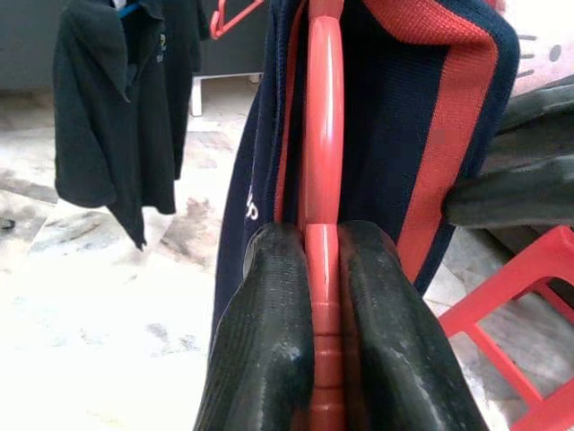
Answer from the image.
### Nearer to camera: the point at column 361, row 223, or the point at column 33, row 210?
point at column 361, row 223

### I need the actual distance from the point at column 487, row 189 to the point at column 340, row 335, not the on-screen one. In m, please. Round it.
0.07

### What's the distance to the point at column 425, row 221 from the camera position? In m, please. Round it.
0.12

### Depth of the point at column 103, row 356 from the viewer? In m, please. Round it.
0.79

